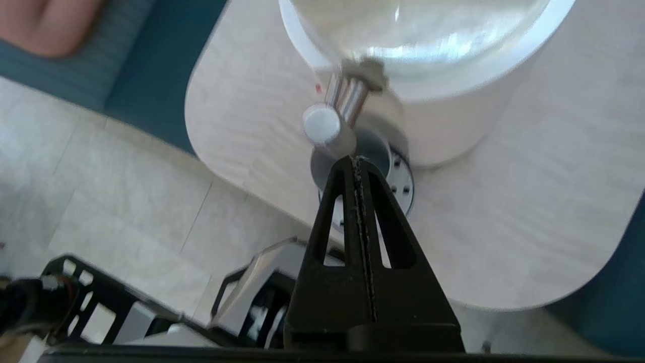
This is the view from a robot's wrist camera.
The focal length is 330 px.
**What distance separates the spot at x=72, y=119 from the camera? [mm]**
1788 mm

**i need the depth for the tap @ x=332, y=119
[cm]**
18.9 cm

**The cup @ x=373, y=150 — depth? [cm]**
30.9 cm

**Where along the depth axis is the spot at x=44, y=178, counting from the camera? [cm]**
178.9 cm

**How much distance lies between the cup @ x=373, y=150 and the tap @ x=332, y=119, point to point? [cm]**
12.7 cm

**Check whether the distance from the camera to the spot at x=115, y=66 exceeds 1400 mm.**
No

